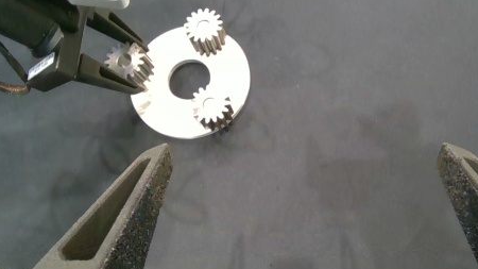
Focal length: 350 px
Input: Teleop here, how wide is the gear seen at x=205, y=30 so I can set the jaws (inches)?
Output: 1.5 inches
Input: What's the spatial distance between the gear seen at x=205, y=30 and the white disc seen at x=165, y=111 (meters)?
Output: 0.098 meters
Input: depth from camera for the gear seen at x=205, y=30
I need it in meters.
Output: 0.368 meters
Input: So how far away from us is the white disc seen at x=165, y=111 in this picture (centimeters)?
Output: 38.3 centimeters
